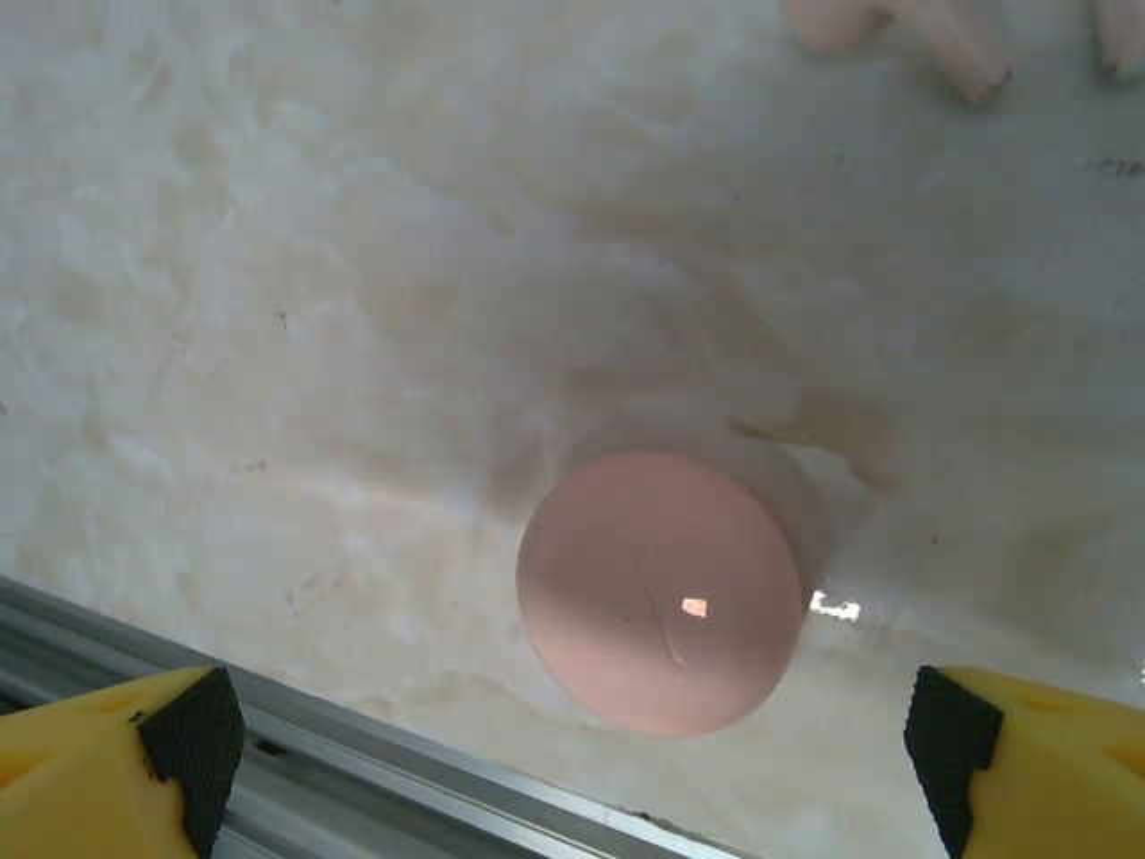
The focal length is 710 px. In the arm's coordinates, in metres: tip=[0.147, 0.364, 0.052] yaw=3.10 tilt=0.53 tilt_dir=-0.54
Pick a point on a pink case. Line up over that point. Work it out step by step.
Pink case: at (659, 591)
Spot straight below the gripper: (647, 624)
Gap right in the picture ≈ 0.002 m
Gap up in the picture ≈ 0.006 m
Picture right, in the arm's axes = (cos(yaw), sin(yaw)) = (cos(3.10), sin(3.10)) = (-0.999, 0.042)
Picture up, in the arm's axes = (-sin(yaw), cos(yaw)) = (-0.042, -0.999)
Move = gap right · picture right + gap up · picture up = 0.002 · (-0.999, 0.042) + 0.006 · (-0.042, -0.999) = (-0.002, -0.006) m
Target = tip + move = (0.147, 0.364) + (-0.002, -0.006) = (0.145, 0.358) m
Distance to move = √((-0.002)² + (-0.006)²) = 0.006 m
Lined up already (within 0.02 m)? 0.006 < 0.02, so yes
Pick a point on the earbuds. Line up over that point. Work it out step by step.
Earbuds: at (963, 52)
Spot straight below the gripper: (647, 624)
Gap right in the picture ≈ 0.038 m
Gap up in the picture ≈ 0.085 m
Picture right, in the arm's axes = (cos(yaw), sin(yaw)) = (cos(3.10), sin(3.10)) = (-0.999, 0.042)
Picture up, in the arm's axes = (-sin(yaw), cos(yaw)) = (-0.042, -0.999)
Move = gap right · picture right + gap up · picture up = 0.038 · (-0.999, 0.042) + 0.085 · (-0.042, -0.999) = (-0.042, -0.083) m
Target = tip + move = (0.147, 0.364) + (-0.042, -0.083) = (0.105, 0.281) m
Distance to move = √((-0.042)² + (-0.083)²) = 0.093 m
Lined up already (within 0.02 m)? 0.093 ≥ 0.02, so no
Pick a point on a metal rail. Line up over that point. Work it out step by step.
Metal rail: at (358, 754)
Spot straight below the gripper: (647, 624)
Gap right in the picture ≈ -0.084 m
Gap up in the picture ≈ -0.063 m
Picture right, in the arm's axes = (cos(yaw), sin(yaw)) = (cos(3.10), sin(3.10)) = (-0.999, 0.042)
Picture up, in the arm's axes = (-sin(yaw), cos(yaw)) = (-0.042, -0.999)
Move = gap right · picture right + gap up · picture up = -0.084 · (-0.999, 0.042) + (-0.063) · (-0.042, -0.999) = (0.087, 0.059) m
Target = tip + move = (0.147, 0.364) + (0.087, 0.059) = (0.234, 0.423) m
Distance to move = √(0.087² + 0.059²) = 0.105 m
Lined up already (within 0.02 m)? 0.105 ≥ 0.02, so no
